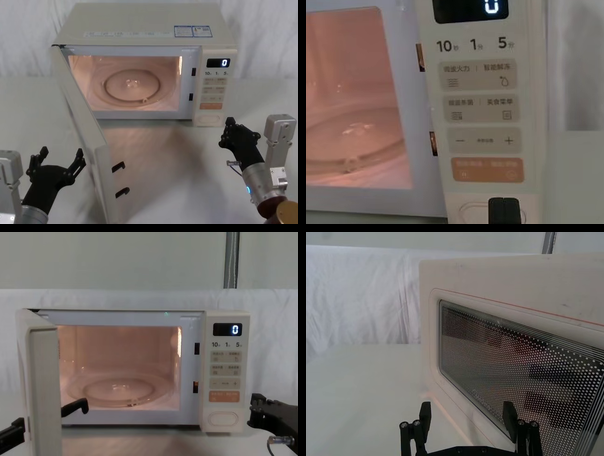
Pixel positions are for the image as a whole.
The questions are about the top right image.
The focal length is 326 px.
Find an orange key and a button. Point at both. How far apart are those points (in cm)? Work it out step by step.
Orange key: at (488, 169), depth ≈ 26.0 cm
Button: at (476, 214), depth ≈ 27.7 cm
Offset across the image ≈ 4.4 cm
Depth offset = 27.7 - 26.0 = 1.7 cm
Total distance = √(offset across the image² + depth offset²) = √(4.4² + 1.7²) = 4.7 cm
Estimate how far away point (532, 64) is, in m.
0.229
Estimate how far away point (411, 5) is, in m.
0.227
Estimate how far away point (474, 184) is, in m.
0.267
